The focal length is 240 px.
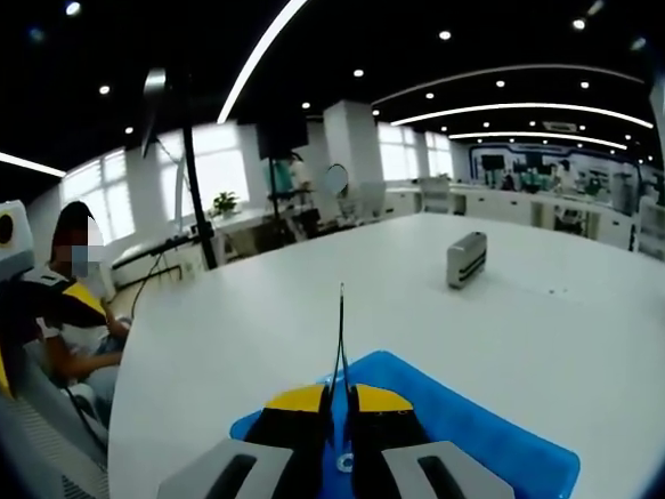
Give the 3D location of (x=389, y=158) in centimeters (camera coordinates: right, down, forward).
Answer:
(128.3, -210.3, 513.5)

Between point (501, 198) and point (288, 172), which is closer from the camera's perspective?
point (288, 172)

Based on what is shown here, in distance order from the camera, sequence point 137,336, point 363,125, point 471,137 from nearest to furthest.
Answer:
point 137,336, point 363,125, point 471,137

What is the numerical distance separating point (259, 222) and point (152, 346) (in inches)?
71.55

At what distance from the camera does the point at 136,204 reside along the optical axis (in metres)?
3.04

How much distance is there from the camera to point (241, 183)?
13.207ft

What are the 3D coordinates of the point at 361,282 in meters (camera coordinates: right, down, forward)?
(0.049, 0.057, 0.410)

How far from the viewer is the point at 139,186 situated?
9.927ft

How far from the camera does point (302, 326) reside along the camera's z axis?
301mm

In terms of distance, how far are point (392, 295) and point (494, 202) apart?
237.8 cm

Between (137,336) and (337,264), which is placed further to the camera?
(337,264)

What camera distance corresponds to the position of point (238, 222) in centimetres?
194.8

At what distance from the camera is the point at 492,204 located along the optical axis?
2.07 m

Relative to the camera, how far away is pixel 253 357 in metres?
0.24

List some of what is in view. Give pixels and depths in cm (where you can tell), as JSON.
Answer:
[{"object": "grey block", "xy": [465, 259], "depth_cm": 32.3}, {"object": "tweezers", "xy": [341, 323]}, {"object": "blue container", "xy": [483, 434], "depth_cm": 8.5}]

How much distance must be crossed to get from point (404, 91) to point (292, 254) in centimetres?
415.5

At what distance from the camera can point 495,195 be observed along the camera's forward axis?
202.8 cm

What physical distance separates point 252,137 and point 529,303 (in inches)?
184.47
